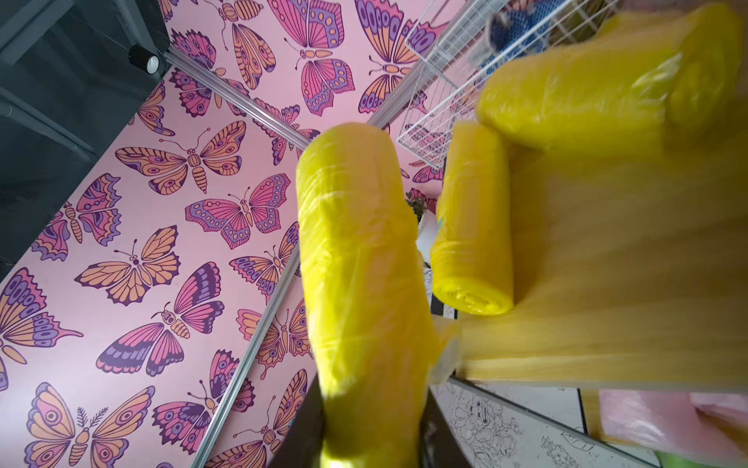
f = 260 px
The slanting yellow roll seen at (471, 250) is approximately 4.9cm in width.
End to end, the slanting yellow roll seen at (471, 250) spans about 14.8cm.
The distance from the camera to the slanting yellow roll seen at (471, 250) comes out to 16.5cm.
